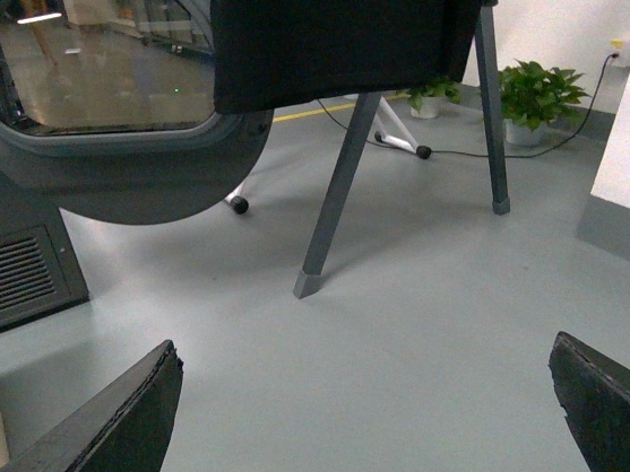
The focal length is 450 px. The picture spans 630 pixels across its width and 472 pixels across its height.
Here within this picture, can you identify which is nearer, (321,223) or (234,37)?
(234,37)

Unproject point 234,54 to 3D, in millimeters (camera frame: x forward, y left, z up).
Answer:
(606, 107, 242)

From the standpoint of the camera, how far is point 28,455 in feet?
0.214

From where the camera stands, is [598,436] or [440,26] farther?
[440,26]

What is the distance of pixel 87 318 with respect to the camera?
95.6 cm

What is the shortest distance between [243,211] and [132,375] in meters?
1.292

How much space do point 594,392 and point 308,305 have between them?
901mm

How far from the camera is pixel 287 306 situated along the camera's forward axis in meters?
0.970

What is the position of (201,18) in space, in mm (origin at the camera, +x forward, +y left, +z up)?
(630, 157, 302)

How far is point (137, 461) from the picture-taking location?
0.080 m

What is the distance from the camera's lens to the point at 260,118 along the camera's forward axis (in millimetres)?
733

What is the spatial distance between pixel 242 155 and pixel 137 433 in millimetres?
698

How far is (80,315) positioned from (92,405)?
3.339 feet

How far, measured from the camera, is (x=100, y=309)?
976 mm

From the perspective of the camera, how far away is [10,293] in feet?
2.939

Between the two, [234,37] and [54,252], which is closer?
[234,37]

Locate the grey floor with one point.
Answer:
(410,411)

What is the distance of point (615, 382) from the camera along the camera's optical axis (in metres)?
0.080
